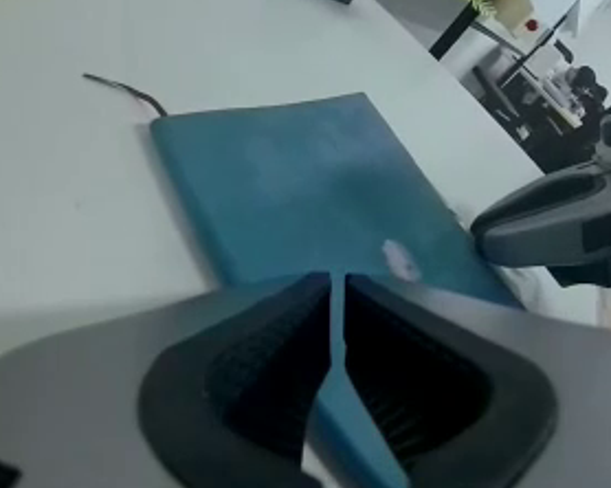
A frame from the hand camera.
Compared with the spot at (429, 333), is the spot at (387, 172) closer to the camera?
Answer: No
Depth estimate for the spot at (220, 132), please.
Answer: About 0.144 m
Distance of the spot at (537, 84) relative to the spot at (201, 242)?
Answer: About 2.573 m
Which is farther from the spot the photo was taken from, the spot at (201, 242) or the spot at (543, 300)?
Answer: The spot at (543, 300)
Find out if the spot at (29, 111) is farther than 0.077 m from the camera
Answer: Yes
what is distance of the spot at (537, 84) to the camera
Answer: About 1.798 m
